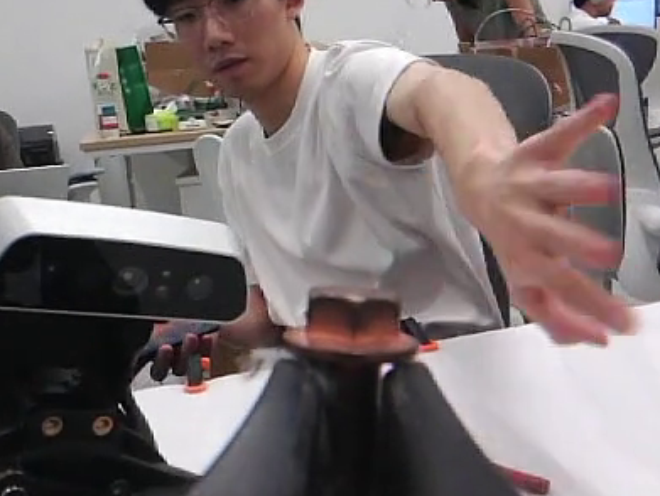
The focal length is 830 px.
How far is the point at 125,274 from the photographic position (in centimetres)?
22.0

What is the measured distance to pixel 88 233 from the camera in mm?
212

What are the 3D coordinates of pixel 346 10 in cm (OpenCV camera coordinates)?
(7.9, -110.7, 379.7)

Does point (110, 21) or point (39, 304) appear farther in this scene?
point (110, 21)

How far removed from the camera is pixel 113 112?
8.905 ft

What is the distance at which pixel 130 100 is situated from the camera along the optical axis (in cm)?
277.6

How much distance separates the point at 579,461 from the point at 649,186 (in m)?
1.444

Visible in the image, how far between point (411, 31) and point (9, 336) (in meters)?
3.833

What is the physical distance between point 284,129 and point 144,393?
344 mm

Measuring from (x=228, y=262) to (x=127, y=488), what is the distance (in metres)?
0.063

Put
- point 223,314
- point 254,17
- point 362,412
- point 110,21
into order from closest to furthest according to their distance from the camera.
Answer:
point 362,412 → point 223,314 → point 254,17 → point 110,21

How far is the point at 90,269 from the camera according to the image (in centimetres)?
21.5

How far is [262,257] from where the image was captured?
953 mm

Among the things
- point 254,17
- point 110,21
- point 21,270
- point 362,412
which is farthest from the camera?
point 110,21

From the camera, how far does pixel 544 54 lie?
2147 mm

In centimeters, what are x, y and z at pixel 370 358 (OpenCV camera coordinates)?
(0.5, 1.5, 11.2)

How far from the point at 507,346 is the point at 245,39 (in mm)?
383

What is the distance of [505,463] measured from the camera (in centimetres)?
51.6

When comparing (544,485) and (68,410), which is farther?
(544,485)

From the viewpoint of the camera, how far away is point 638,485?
0.480m

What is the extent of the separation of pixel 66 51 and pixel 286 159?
2.957 metres

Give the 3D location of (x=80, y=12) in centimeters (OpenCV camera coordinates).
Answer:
(-106.9, -100.9, 352.6)

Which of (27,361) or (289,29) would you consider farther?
(289,29)
